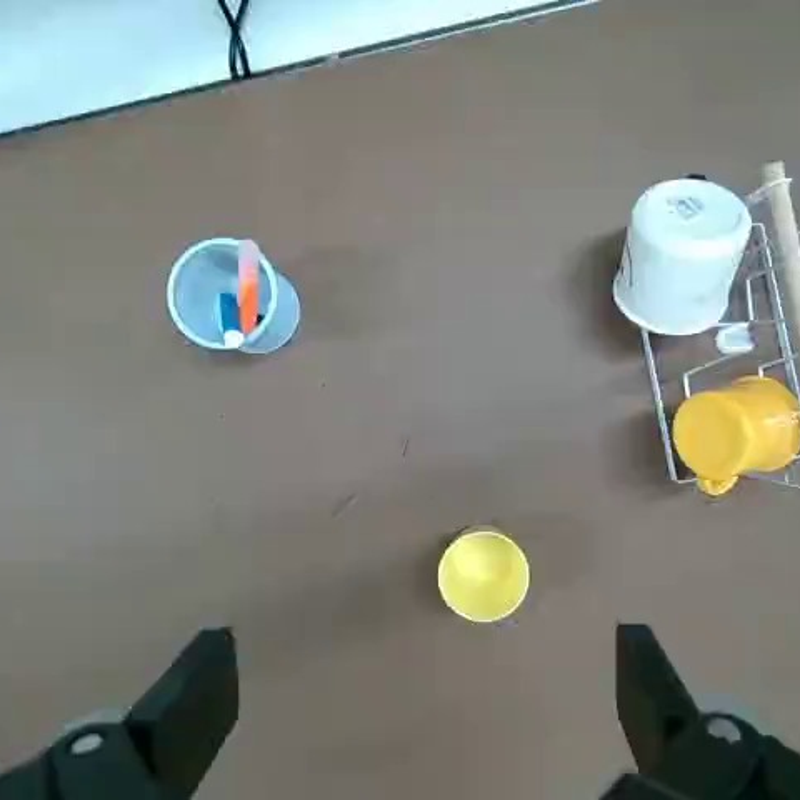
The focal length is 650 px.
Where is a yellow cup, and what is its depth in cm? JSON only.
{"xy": [485, 575], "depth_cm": 58.0}
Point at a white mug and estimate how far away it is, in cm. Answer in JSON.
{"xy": [682, 255], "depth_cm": 45.7}
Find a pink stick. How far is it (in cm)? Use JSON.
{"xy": [249, 290], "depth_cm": 53.1}
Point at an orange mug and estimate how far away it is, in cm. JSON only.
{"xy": [739, 429], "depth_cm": 45.8}
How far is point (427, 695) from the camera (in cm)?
62.1
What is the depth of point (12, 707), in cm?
62.0
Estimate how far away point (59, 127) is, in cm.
61.5
